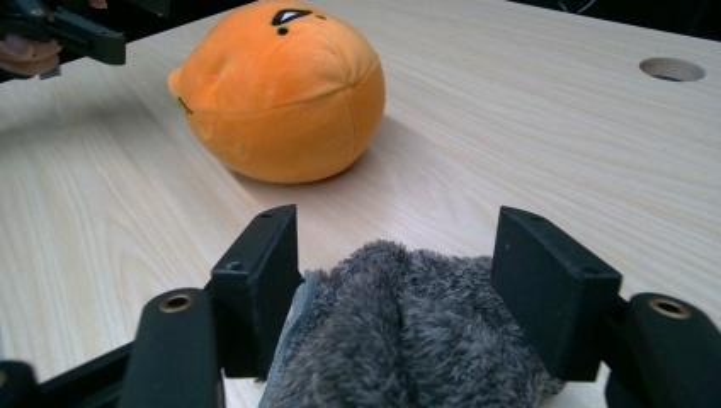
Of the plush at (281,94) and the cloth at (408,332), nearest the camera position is the cloth.
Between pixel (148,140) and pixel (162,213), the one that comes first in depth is pixel (162,213).
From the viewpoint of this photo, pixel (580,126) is 28.4 cm away.
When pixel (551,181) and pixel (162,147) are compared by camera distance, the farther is pixel (162,147).
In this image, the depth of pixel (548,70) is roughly 35.1 cm.
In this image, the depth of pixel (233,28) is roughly 21.3 cm.
